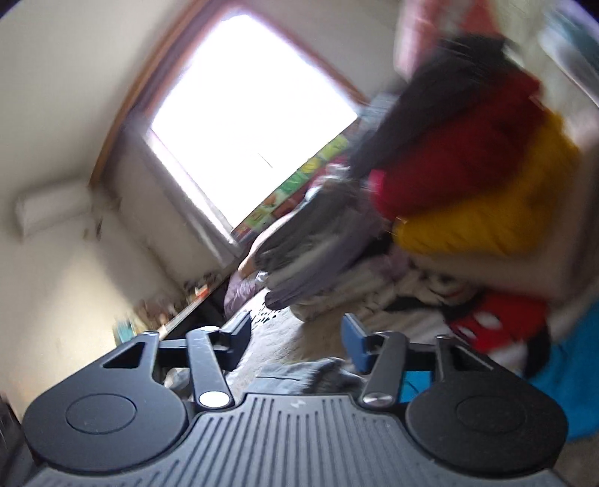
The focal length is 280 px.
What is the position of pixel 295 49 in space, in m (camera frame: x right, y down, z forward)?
(-0.011, -1.287, 1.423)

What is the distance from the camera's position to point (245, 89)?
5.566 ft

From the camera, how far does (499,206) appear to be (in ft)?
0.49

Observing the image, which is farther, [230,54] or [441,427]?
[230,54]

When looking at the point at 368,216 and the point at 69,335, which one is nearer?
the point at 368,216

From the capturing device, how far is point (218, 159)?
1.95 metres

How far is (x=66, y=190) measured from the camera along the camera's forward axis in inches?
73.70

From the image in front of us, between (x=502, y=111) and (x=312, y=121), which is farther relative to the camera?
(x=312, y=121)

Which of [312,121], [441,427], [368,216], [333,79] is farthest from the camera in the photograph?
[312,121]

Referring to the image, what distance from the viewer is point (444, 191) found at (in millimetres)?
195

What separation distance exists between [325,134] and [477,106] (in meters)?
1.67

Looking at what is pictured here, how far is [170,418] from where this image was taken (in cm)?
4.6

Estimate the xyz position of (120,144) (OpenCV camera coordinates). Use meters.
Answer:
(-1.634, -1.006, 2.062)

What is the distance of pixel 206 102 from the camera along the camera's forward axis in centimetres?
180.7

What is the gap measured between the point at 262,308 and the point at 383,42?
5.241ft

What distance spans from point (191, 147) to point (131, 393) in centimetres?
224.5

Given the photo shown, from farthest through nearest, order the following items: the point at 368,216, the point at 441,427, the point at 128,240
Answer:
the point at 128,240 > the point at 368,216 > the point at 441,427

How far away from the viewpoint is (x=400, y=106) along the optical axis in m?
0.17

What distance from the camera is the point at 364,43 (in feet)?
4.20

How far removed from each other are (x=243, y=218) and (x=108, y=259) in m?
1.31

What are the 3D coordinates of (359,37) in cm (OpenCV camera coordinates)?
(37.1, -129.4, 127.3)

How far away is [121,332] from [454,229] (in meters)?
2.21

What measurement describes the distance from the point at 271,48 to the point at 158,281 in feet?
7.02
